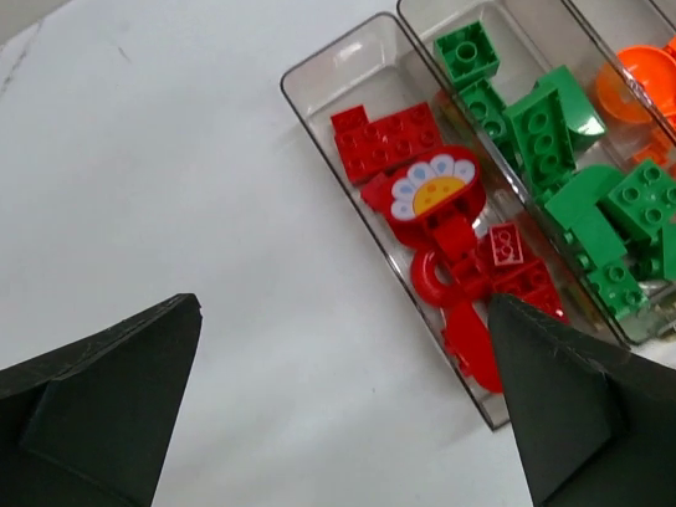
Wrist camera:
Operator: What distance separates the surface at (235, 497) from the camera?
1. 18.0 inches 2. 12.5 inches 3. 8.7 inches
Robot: 2
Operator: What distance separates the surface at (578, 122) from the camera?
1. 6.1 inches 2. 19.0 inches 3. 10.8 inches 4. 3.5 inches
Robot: 3
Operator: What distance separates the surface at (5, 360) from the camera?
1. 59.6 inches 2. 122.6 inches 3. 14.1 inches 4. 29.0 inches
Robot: 3
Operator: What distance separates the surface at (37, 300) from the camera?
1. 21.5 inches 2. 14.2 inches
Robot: 2
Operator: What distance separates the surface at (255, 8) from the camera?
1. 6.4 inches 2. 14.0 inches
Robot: 2
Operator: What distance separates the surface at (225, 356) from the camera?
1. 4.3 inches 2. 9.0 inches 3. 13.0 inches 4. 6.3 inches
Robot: 3
